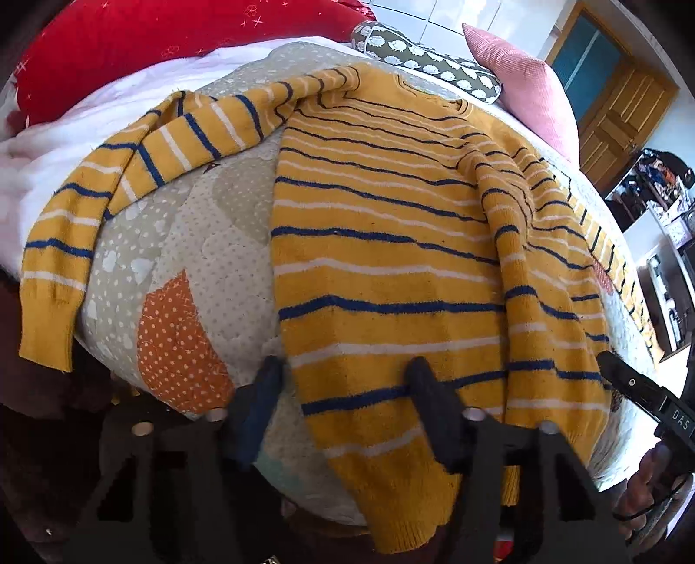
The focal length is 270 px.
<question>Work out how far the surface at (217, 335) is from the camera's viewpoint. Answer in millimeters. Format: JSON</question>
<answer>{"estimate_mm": 114}</answer>
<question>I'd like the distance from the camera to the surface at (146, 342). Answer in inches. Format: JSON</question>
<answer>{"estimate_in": 4.2}</answer>
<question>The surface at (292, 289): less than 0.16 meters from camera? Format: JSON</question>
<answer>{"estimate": true}</answer>
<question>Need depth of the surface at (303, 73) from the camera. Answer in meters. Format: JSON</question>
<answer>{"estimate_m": 0.298}</answer>
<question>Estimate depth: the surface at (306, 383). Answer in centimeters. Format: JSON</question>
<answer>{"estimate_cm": 10.4}</answer>
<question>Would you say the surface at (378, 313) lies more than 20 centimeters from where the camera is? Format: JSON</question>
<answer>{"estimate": false}</answer>
